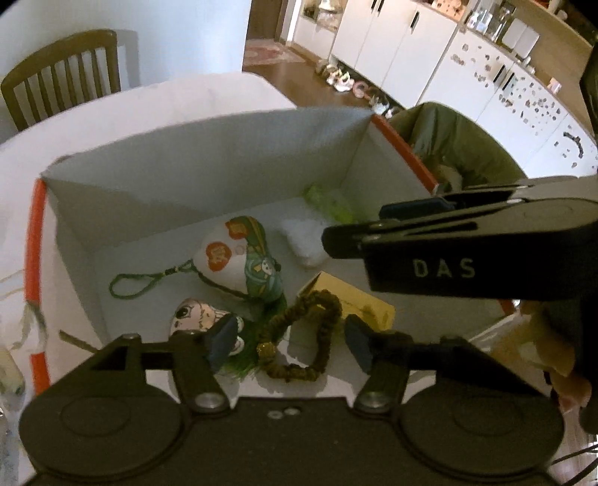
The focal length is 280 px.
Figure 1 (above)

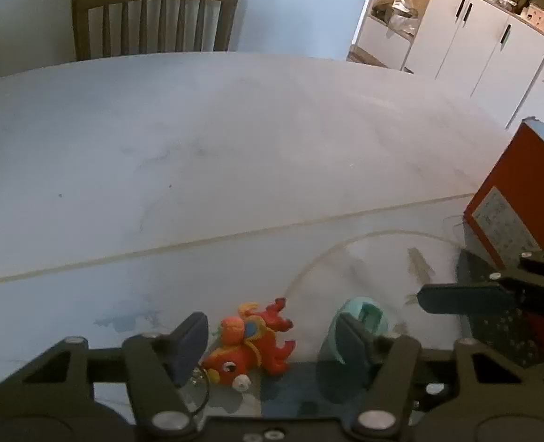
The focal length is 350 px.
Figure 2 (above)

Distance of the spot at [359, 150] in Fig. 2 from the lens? 0.316 m
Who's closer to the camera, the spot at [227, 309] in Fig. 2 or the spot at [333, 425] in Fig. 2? The spot at [333, 425] in Fig. 2
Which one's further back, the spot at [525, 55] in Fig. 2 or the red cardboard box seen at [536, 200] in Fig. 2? The spot at [525, 55] in Fig. 2
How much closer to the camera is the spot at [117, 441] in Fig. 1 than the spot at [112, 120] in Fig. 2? 0.241 m
